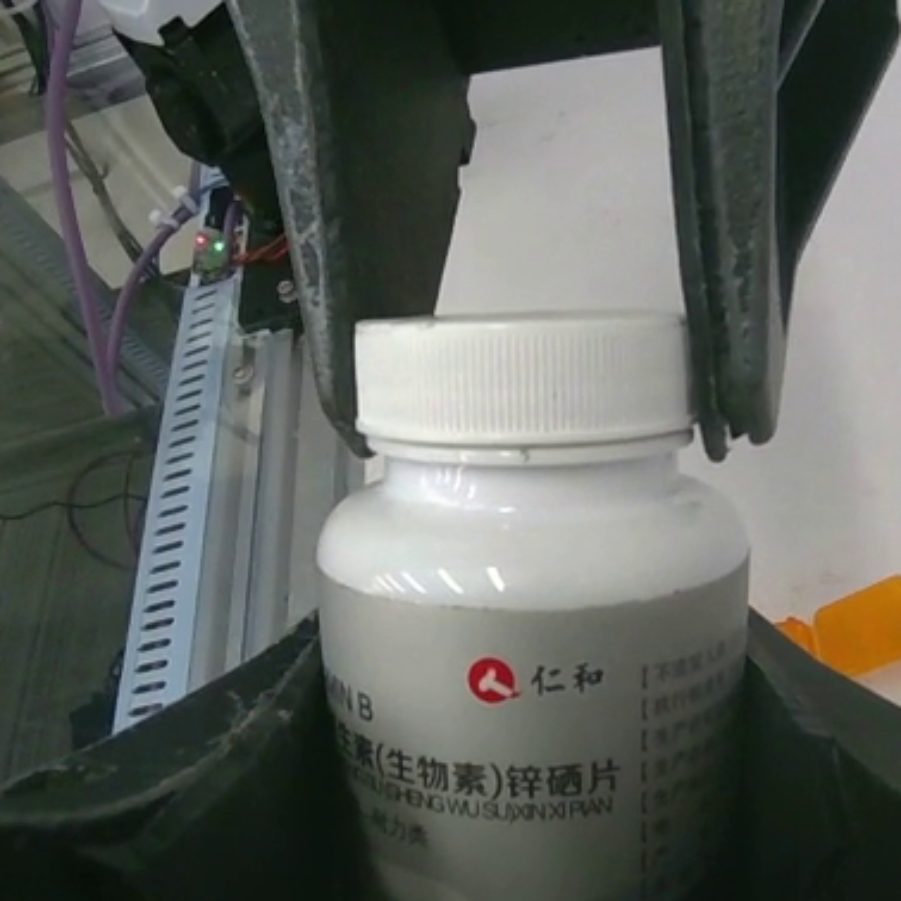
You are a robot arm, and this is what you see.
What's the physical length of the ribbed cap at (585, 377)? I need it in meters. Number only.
0.035
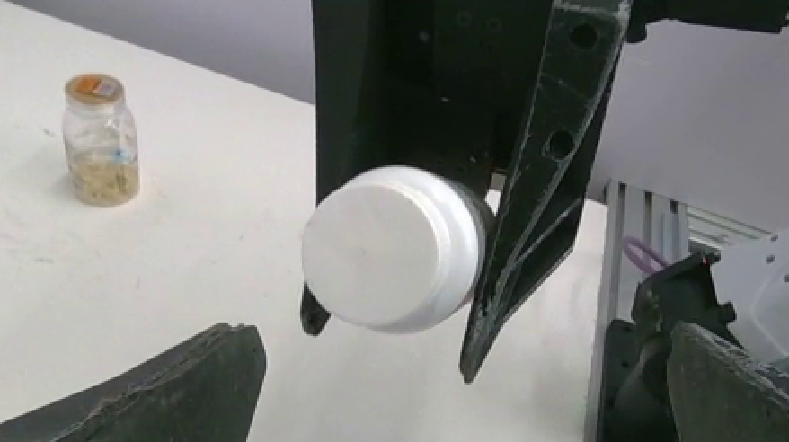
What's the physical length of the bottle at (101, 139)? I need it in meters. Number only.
0.103
